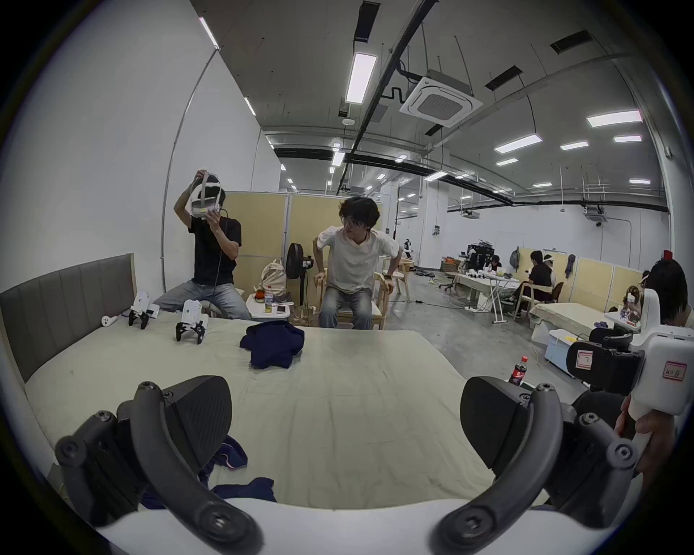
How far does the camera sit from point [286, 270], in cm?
Somewhere near 198.7 cm.
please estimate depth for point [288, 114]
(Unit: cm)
About 527.4 cm.
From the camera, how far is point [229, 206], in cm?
About 183.6 cm from the camera.
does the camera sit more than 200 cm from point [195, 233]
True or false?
false
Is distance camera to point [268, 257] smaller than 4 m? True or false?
true
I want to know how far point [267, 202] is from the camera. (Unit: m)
Roughly 1.929 m.
